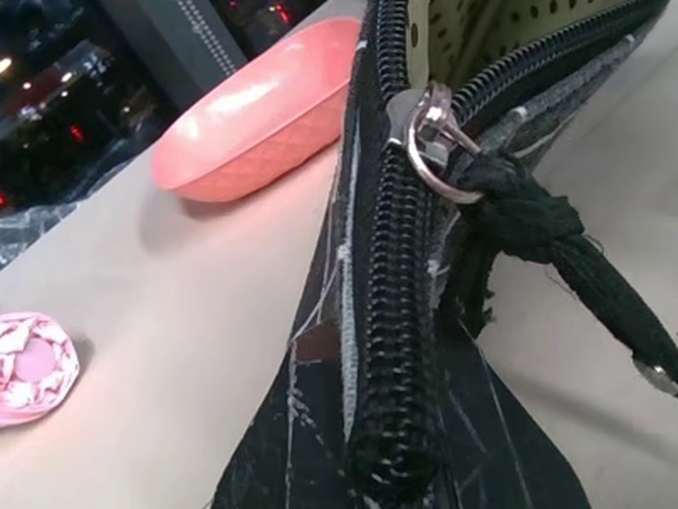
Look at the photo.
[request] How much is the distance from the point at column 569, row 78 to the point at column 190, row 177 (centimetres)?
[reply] ~27.8cm
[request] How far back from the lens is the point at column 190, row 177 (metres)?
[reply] 0.356m.
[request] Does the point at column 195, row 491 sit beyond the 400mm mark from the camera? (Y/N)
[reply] N
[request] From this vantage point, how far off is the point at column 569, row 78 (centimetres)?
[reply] I'd estimate 10.3cm.
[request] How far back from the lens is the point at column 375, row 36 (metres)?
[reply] It's roughly 0.099m from the lens.
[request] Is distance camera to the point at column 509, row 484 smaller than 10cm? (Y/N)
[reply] Y
